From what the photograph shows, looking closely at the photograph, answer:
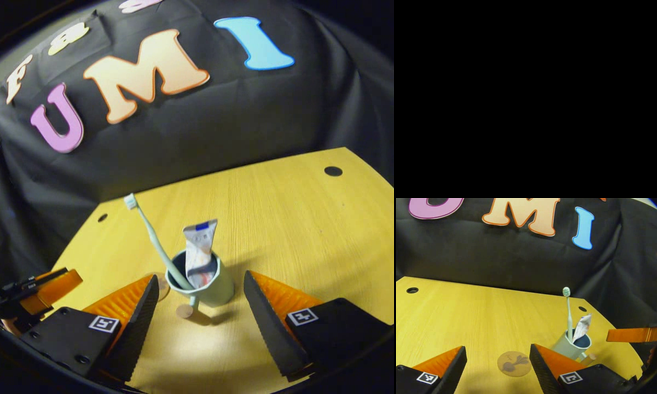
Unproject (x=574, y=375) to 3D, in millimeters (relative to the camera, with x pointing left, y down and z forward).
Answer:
(-42, 68, 76)

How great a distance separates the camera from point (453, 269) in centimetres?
48.8

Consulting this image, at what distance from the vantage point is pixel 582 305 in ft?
2.302

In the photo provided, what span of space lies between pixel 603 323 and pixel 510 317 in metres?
0.470

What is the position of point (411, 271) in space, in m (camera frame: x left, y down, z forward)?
(0.542, -0.137, 0.412)

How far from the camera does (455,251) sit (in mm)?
447

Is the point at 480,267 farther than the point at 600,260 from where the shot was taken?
No

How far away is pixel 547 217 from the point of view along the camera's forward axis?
48.3 centimetres

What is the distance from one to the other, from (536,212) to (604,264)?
0.582 metres

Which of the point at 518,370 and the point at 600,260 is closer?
the point at 518,370

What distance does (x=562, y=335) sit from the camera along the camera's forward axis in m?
0.269

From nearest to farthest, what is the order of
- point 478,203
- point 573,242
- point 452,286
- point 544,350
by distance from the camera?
point 544,350, point 478,203, point 452,286, point 573,242

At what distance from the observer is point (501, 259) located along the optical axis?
1.750ft

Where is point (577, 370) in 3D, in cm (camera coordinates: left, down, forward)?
(-4.6, 6.8, 8.2)

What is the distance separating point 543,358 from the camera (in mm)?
118

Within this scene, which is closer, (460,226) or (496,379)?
(496,379)

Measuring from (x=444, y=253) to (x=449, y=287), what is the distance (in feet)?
0.584

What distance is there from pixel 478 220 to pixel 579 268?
1.954 feet

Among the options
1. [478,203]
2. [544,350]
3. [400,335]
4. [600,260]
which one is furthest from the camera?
[600,260]

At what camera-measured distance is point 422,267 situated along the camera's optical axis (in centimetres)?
42.5

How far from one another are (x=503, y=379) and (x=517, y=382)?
0.100 ft

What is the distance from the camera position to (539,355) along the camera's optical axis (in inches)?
4.85

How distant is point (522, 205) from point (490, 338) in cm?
59.4
